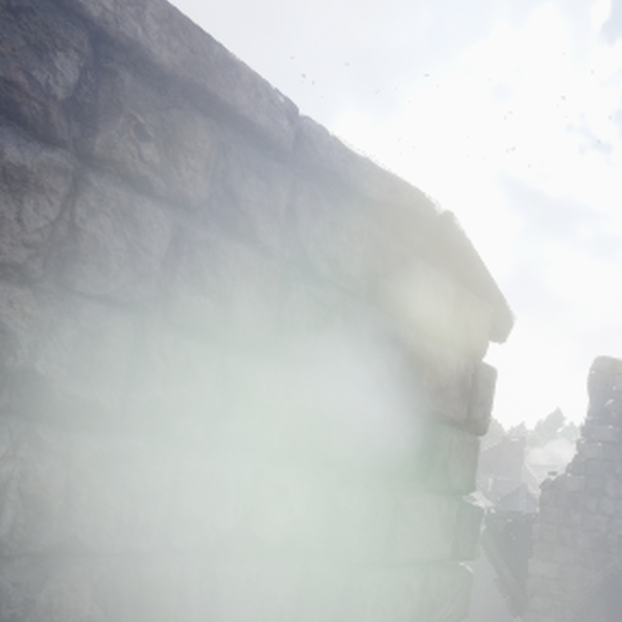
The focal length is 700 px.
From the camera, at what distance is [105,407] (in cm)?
243

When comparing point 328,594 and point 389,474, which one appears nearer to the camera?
point 328,594

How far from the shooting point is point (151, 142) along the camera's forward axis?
8.50ft

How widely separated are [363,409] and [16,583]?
1.78 meters

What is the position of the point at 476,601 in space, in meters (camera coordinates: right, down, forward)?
(9.03, 15.73, 35.96)

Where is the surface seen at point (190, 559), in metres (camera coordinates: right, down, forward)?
(-0.44, 0.95, 2.68)

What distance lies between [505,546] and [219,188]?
675 inches

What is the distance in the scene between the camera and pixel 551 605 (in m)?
15.2

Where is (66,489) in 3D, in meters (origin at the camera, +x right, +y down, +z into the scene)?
(-0.76, 0.58, 2.32)

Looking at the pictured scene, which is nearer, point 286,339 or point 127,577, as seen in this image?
point 127,577

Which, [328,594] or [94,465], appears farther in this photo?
[328,594]

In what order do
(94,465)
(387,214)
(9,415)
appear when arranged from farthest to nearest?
(387,214) > (94,465) > (9,415)

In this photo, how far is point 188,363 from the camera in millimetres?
2694

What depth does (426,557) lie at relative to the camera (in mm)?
3881

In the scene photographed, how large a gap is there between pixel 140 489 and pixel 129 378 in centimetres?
40

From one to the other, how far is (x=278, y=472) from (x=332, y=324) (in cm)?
74

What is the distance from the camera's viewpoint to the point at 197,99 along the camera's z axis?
275cm

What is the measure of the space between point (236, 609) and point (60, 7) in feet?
7.42

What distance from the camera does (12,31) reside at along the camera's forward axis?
2234mm

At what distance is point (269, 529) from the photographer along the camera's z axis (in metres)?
3.00

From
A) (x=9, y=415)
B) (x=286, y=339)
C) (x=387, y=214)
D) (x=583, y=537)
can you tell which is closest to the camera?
(x=9, y=415)

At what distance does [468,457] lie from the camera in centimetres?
426

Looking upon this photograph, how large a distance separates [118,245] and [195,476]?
2.96ft
